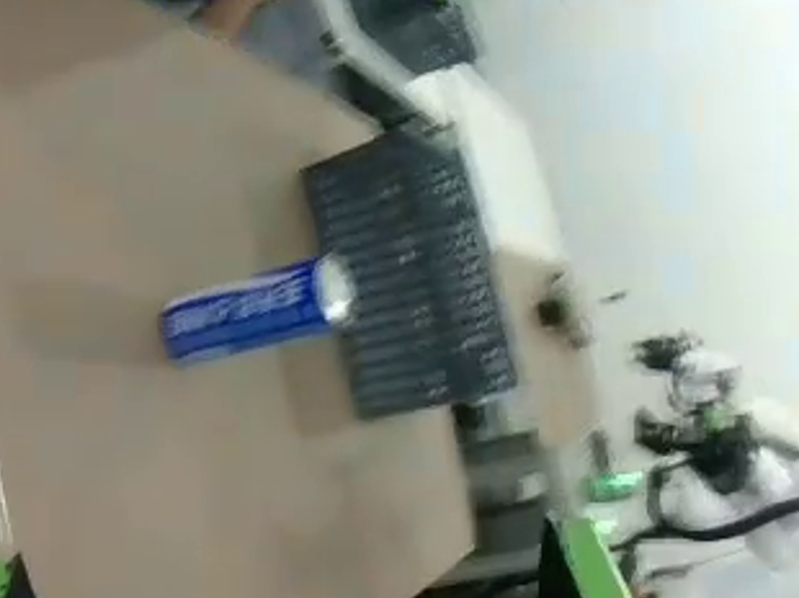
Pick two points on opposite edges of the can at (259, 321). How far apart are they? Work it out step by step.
True size ≈ 5.0 cm
Edges: (249, 279), (266, 347)
Apparent size = √((266 − 249)² + (347 − 279)²) = 70 px
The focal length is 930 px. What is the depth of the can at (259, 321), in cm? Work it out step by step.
Depth = focal length × true size / apparent size = 930 × 5.0 / 70 = 66.4 cm
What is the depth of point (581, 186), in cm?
452.8
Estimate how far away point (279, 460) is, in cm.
78.2
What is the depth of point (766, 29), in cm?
407.5
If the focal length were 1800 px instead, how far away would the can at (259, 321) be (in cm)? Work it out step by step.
Depth = focal length × true size / apparent size = 1800 × 5.0 / 70 = 128.6 cm
